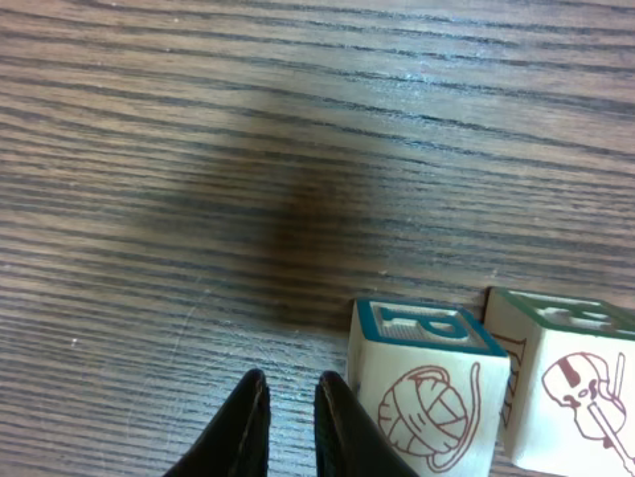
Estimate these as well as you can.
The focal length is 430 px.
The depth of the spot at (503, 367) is 85 millimetres.
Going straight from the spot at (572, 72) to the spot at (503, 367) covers 72 millimetres.
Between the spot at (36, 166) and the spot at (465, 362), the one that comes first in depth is the spot at (465, 362).
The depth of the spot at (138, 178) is 111 millimetres.
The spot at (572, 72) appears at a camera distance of 105 millimetres.
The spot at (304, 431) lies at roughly 122 millimetres from the camera.
